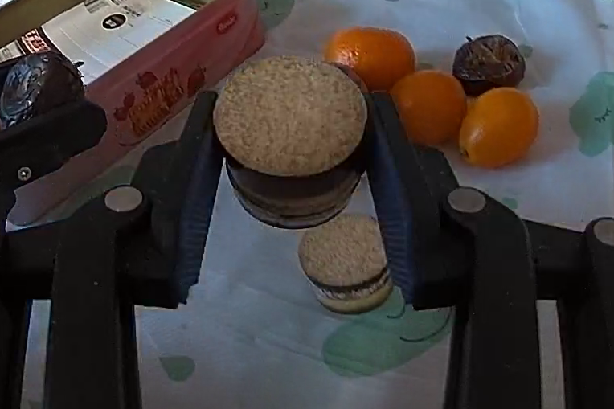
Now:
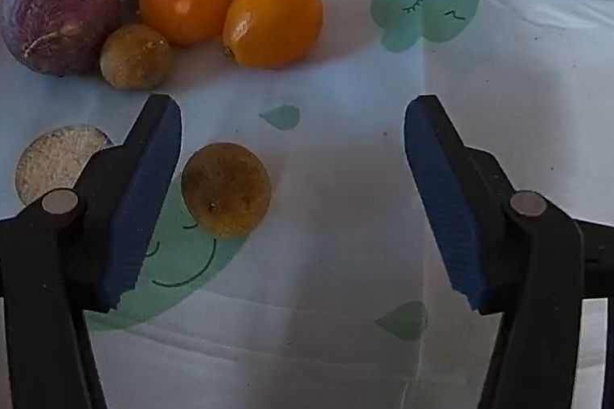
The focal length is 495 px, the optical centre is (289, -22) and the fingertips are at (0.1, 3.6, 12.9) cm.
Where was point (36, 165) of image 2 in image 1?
[319, 246]
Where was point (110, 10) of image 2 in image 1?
[366, 115]
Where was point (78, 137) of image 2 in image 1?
[355, 223]
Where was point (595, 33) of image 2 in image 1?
out of view
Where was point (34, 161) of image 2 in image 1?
[316, 243]
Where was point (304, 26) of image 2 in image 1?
[523, 134]
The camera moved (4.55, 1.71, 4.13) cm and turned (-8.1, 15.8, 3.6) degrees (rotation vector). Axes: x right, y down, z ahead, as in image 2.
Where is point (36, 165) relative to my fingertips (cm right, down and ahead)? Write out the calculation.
Match in image 1: (319, 246)
Lens distortion: too large to triangulate
Depth ≈ 12.5 cm
Right of the camera ≈ -7.5 cm
Down from the camera ≈ 5.6 cm
From the fingertips = (right, down, depth) - fingertips = (-7.5, 5.6, 12.5) - (0.1, 3.6, 12.9) = (-7.6, 2.0, -0.4) cm
Between the fingers? no
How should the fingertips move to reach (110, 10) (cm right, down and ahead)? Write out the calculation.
Match in image 1: (366, 115)
Lens distortion: too large to triangulate
Depth ≈ 18.0 cm
Right of the camera ≈ -6.9 cm
Down from the camera ≈ 1.2 cm
From the fingertips = (right, down, depth) - fingertips = (-6.9, 1.2, 18.0) - (0.1, 3.6, 12.9) = (-7.0, -2.4, 5.1) cm
Between the fingers? no
